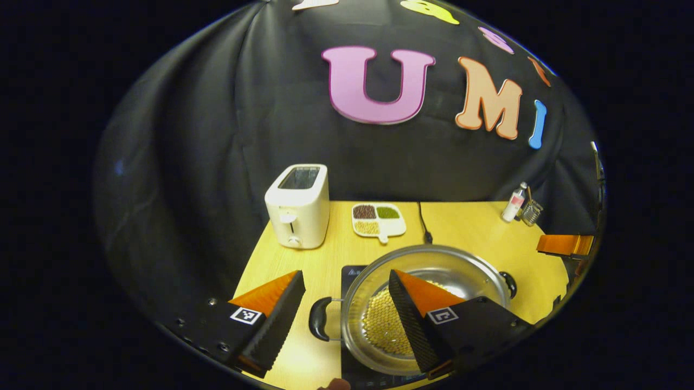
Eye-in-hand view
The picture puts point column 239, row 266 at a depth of 0.62 meters.
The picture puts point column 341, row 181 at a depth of 0.56 meters.
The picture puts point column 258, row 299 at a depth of 0.08 meters.
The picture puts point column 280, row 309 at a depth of 0.08 meters.
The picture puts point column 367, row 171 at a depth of 0.54 meters.
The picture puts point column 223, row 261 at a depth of 0.52 meters.
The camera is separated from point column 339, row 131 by 0.47 meters.
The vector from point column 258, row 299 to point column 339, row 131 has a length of 0.49 meters.
